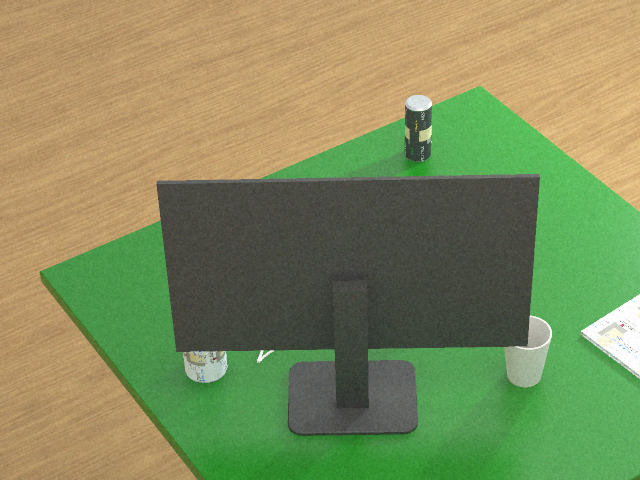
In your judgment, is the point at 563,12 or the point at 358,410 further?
the point at 563,12

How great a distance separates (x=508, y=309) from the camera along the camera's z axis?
9.013 ft

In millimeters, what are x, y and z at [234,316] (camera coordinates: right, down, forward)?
(-140, 125, 2761)

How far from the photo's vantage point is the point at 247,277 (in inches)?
106.47

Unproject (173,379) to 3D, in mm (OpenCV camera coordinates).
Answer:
(-256, 243, 2941)

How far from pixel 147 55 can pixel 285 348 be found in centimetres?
236.5

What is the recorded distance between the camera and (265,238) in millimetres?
2650

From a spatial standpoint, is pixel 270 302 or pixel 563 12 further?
pixel 563 12

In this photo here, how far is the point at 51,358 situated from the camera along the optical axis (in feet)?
13.310

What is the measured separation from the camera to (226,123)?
474.7cm

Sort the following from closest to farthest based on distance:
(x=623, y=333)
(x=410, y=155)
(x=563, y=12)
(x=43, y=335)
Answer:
(x=623, y=333), (x=410, y=155), (x=43, y=335), (x=563, y=12)

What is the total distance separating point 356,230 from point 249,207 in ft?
0.566

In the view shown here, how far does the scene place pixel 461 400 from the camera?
9.461ft

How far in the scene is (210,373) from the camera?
114.70 inches

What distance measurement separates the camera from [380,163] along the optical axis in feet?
11.096

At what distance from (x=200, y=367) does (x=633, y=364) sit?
750 millimetres

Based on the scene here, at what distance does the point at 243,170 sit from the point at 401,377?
5.768 feet

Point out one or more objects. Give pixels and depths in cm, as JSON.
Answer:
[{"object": "can", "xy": [418, 128], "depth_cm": 332.1}]
